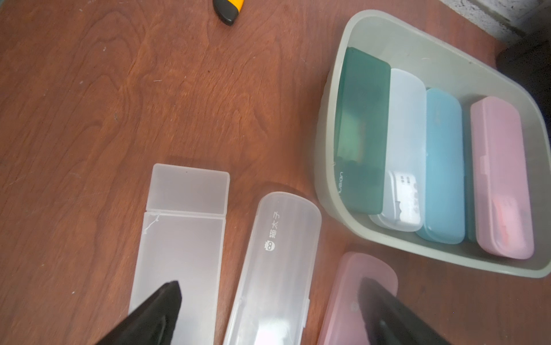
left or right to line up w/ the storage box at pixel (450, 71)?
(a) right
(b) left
a
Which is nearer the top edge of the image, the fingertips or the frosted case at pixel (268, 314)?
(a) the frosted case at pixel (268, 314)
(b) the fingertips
b
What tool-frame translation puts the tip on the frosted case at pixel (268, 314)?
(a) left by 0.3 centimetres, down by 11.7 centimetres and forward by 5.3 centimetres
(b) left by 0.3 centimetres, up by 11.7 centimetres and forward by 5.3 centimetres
a
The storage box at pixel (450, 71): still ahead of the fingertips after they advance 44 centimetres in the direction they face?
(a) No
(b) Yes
a
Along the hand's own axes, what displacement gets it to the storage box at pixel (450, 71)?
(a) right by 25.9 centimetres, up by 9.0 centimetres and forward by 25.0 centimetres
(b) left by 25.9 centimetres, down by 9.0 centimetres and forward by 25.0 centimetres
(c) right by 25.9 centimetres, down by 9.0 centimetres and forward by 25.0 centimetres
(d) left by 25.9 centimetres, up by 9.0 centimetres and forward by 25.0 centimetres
a
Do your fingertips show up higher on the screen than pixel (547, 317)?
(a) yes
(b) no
a
